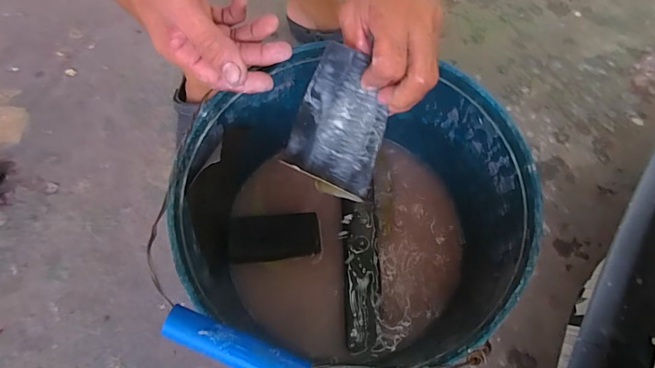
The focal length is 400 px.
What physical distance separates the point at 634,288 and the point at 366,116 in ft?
1.10

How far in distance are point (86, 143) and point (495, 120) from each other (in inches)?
27.13

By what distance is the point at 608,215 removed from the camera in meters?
0.67

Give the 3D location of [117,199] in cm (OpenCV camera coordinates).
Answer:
(-35.3, 2.6, 67.3)

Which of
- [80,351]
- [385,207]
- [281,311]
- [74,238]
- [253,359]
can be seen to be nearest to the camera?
[253,359]

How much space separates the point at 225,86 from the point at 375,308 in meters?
0.28

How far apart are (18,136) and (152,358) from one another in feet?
1.59

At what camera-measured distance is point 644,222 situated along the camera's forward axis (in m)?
0.44

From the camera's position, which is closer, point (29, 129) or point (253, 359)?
point (253, 359)

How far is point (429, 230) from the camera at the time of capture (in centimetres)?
46.9

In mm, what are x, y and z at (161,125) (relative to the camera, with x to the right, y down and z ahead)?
(-303, -107, 728)

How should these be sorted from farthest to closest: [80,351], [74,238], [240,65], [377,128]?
[74,238]
[80,351]
[377,128]
[240,65]

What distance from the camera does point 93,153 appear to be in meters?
0.71

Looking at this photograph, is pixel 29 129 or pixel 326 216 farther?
pixel 29 129

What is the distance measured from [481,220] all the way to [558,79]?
0.52 meters

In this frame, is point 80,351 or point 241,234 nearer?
point 241,234

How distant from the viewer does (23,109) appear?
746mm

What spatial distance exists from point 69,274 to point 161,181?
197mm

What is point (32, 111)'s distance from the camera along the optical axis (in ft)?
2.43

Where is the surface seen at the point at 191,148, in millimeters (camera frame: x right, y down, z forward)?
(-119, -31, 351)

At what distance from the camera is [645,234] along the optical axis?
17.19 inches

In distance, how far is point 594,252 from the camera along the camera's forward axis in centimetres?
63.9

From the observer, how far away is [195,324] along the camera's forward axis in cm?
24.1
